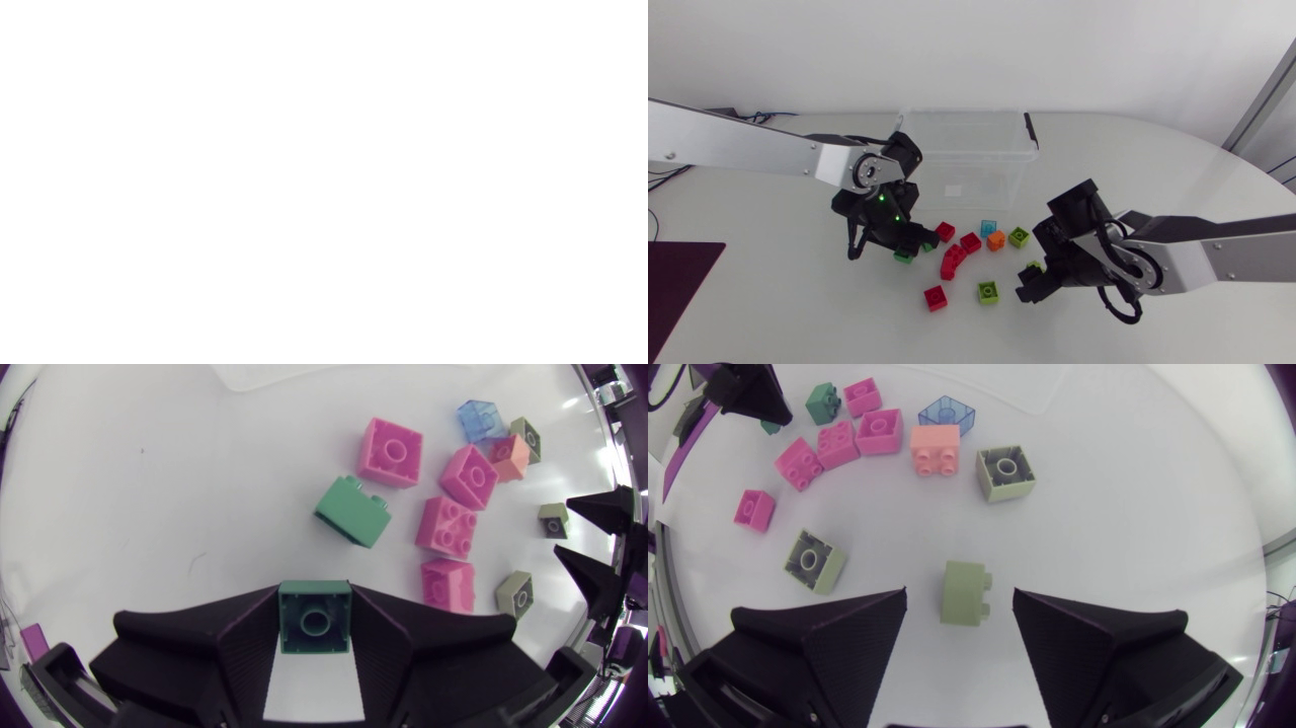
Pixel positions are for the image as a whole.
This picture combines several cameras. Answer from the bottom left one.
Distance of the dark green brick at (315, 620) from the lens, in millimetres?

It's about 93 millimetres away.

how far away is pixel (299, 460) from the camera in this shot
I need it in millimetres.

Approximately 131 millimetres.

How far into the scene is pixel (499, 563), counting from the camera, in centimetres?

Looks like 14.0 centimetres.

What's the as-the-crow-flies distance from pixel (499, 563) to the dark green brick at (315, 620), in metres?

I'd say 0.157 metres.

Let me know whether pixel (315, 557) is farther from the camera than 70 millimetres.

yes

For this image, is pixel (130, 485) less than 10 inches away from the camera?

yes

